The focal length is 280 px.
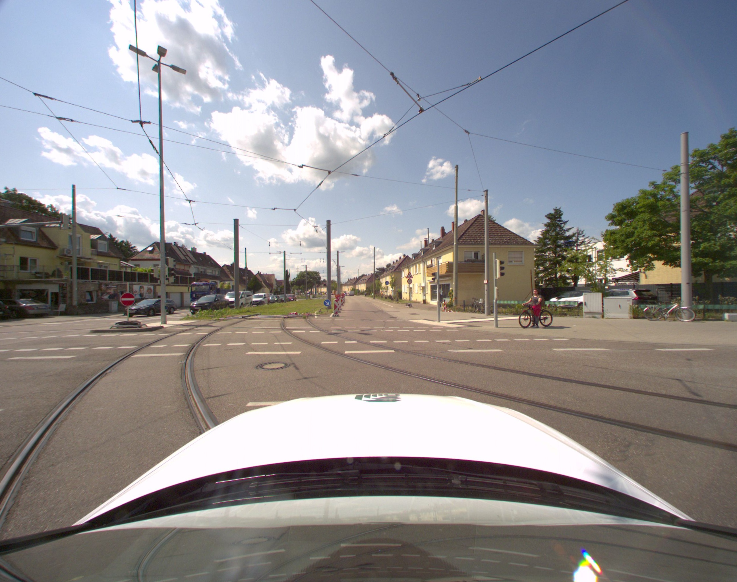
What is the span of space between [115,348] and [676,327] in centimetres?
2021

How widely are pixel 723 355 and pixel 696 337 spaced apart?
3.51 meters

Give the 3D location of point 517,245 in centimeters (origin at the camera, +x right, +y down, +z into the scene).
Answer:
(1477, -441, 2832)

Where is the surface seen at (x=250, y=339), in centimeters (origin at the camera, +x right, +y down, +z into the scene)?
(-418, 167, 939)

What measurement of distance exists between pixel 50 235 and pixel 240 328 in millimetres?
31281

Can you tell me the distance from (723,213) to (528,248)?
638 inches

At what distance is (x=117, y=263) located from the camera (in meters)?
34.5

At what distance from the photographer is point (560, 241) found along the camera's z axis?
4226 cm

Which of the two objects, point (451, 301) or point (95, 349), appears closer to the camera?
point (95, 349)

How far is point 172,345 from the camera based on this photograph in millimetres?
8319

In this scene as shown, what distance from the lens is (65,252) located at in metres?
27.7

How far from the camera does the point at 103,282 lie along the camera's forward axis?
2674cm

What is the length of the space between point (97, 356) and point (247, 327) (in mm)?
6171

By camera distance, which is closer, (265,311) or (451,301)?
(265,311)

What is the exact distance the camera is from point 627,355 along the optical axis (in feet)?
21.7

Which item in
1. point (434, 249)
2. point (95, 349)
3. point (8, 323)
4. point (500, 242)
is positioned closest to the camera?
point (95, 349)

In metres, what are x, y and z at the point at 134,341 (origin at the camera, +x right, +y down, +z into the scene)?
(-8.13, 1.73, 9.37)

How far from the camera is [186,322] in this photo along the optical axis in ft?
50.7

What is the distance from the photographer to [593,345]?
8.13m

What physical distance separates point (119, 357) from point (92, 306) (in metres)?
26.7

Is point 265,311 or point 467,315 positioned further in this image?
point 265,311

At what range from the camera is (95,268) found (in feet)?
104

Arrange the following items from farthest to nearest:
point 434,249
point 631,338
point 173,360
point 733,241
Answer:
point 434,249
point 733,241
point 631,338
point 173,360
